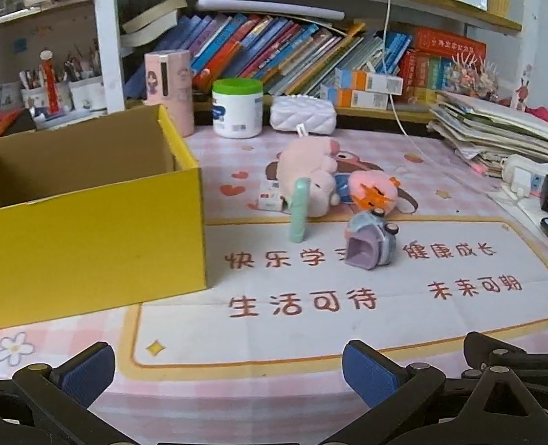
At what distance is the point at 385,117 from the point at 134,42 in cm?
56.7

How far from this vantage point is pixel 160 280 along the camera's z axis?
29.8 cm

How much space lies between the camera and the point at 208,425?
214 mm

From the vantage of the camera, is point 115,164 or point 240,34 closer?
point 115,164

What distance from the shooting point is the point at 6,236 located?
21.6 centimetres

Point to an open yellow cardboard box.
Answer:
[68,243]

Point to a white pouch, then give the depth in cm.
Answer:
[302, 116], 67.4 cm

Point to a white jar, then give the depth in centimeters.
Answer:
(237, 108), 62.9 centimeters

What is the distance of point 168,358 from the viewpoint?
0.256 m

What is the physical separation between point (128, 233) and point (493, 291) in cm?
37.2

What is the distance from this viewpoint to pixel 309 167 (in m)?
0.429

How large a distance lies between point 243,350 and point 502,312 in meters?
0.271

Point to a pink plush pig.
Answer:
[310, 167]

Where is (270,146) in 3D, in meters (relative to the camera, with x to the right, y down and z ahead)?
(-0.005, -0.134, 0.637)

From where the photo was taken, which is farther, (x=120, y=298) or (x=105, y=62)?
(x=105, y=62)

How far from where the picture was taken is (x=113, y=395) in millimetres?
224

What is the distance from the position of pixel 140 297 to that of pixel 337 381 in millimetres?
179

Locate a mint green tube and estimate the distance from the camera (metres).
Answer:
[300, 211], 0.376 metres

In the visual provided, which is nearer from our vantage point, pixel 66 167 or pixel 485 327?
pixel 485 327

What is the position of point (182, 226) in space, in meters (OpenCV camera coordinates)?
(-0.072, 0.003, 0.279)

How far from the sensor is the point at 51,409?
62 millimetres

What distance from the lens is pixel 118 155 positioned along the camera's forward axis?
430 millimetres

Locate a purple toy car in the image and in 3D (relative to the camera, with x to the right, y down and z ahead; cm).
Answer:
[371,245], at (9.5, 2.1, 34.8)
